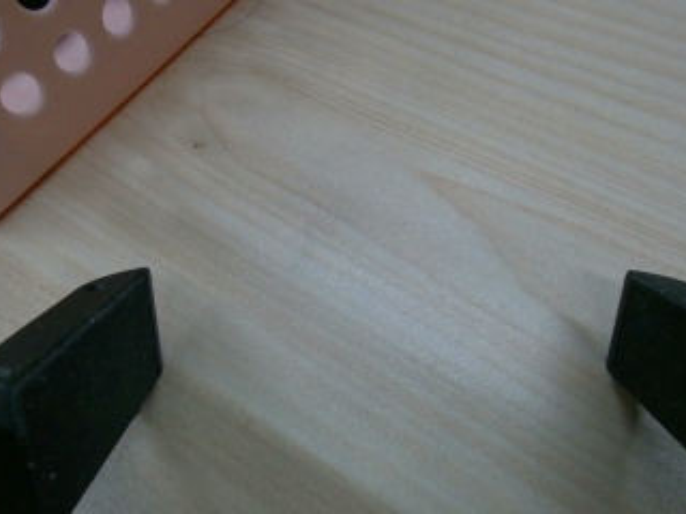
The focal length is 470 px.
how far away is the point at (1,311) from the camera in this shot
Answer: approximately 0.137 m
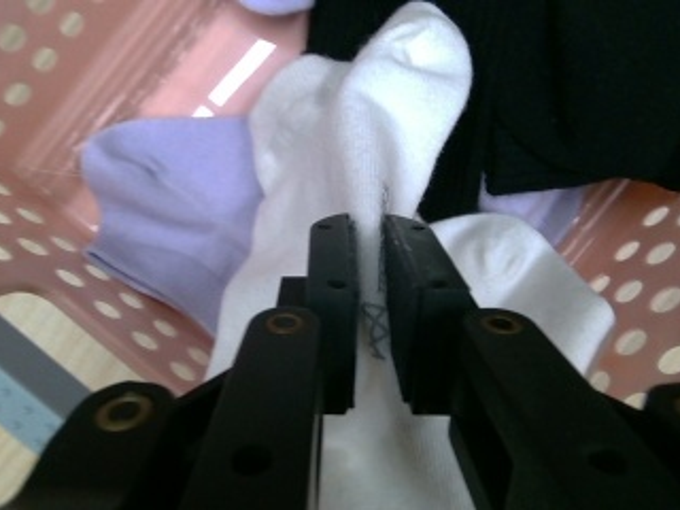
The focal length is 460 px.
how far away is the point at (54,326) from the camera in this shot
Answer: approximately 0.180 m
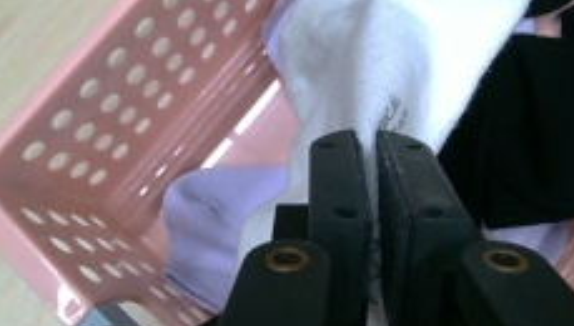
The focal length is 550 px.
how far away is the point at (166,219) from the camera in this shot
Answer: approximately 0.248 m
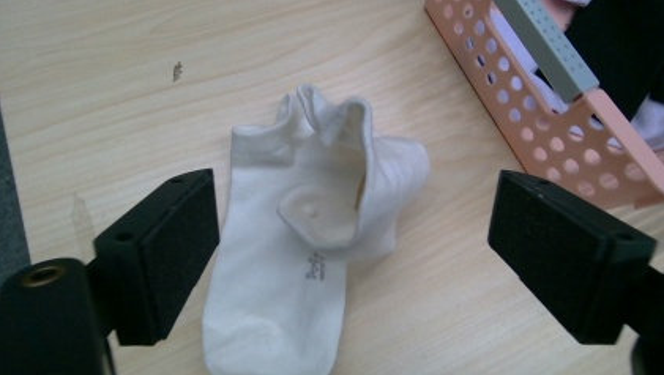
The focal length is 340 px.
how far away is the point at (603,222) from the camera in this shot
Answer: approximately 0.071 m
